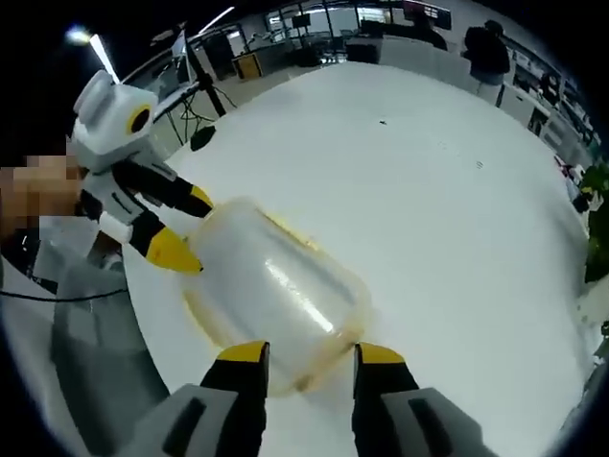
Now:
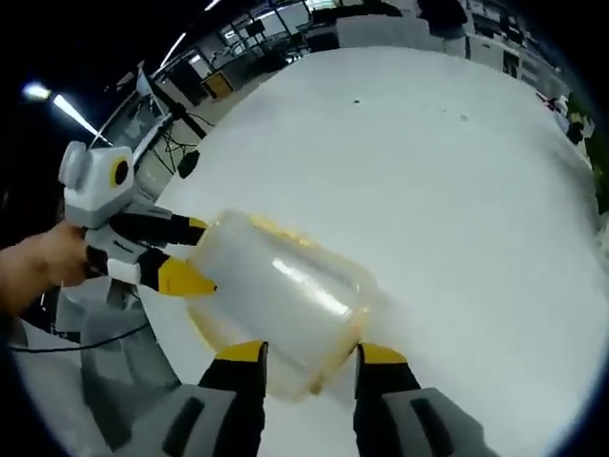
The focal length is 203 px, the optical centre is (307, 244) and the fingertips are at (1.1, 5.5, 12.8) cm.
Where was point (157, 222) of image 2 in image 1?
[159, 179]
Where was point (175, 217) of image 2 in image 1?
[178, 180]
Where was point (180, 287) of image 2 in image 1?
[169, 260]
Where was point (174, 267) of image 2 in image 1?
[168, 240]
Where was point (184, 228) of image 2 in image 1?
[185, 194]
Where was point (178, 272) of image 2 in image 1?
[172, 246]
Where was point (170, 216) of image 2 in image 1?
[173, 178]
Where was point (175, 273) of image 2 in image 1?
[168, 246]
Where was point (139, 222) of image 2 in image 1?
[142, 174]
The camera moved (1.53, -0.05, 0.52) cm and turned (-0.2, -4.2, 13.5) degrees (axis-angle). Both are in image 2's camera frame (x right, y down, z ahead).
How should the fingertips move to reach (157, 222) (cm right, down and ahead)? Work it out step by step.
Match in image 1: (159, 179)
Lens distortion: too large to triangulate
Estimated depth ≈ 17.2 cm
Right of the camera ≈ -16.0 cm
Down from the camera ≈ -2.4 cm
From the fingertips = (right, down, depth) - fingertips = (-16.0, -2.4, 17.2) - (1.1, 5.5, 12.8) = (-17.1, -7.9, 4.4) cm
Would the fingertips close on that exact spot? no
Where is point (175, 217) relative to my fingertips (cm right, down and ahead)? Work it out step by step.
Match in image 1: (178, 180)
Lens distortion: too large to triangulate
Estimated depth ≈ 18.9 cm
Right of the camera ≈ -14.7 cm
Down from the camera ≈ -3.0 cm
From the fingertips = (right, down, depth) - fingertips = (-14.7, -3.0, 18.9) - (1.1, 5.5, 12.8) = (-15.8, -8.5, 6.1) cm
Would the fingertips close on that exact spot? no
